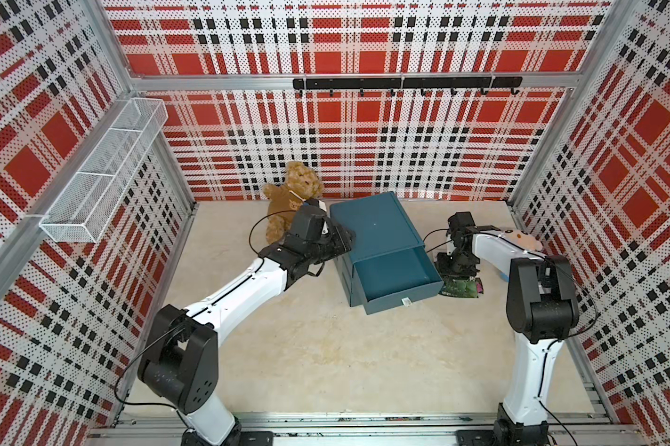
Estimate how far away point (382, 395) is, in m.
0.822
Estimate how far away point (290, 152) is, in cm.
113.3
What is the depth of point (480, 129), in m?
1.067
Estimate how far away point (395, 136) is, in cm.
109.3
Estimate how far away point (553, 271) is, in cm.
60.3
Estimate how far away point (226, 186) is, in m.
1.246
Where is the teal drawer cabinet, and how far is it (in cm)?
(388, 261), 81.1 cm
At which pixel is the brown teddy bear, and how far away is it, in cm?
(302, 183), 111.7 cm
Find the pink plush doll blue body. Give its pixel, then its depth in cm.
(528, 243), 104.3 cm
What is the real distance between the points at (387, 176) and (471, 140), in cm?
29.8
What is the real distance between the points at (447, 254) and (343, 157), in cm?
47.1
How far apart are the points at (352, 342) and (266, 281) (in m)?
0.424
